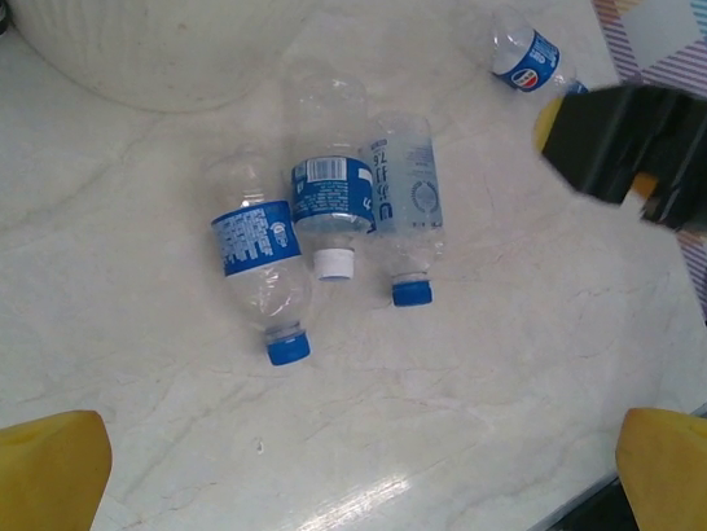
Euclidean distance to the white-capped bottle @ (329, 207) from fingertips	12 inches
